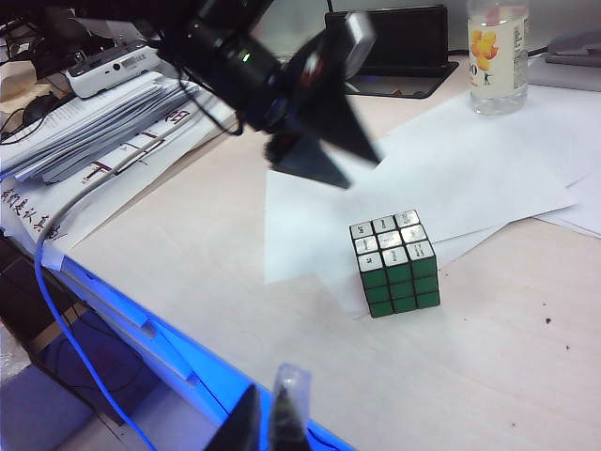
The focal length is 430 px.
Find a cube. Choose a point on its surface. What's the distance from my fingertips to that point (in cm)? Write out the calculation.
Where the fingertips would meet: at (266, 390), depth ≈ 9.6 cm
Cube: at (395, 256), depth ≈ 32.5 cm
Ahead = object depth − fingertip depth = 32.5 − 9.6 = 22.9 cm
Right of the fingertips ≈ 7.7 cm
Down from the fingertips ≈ -1.3 cm
Distance = √(ahead² + right² + down²) = √(22.9² + 7.7² + (-1.3)²) = 24.2 cm
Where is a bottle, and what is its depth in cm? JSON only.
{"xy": [498, 23], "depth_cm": 47.1}
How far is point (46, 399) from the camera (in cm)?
115.2
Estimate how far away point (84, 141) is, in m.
0.699
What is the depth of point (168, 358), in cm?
83.4
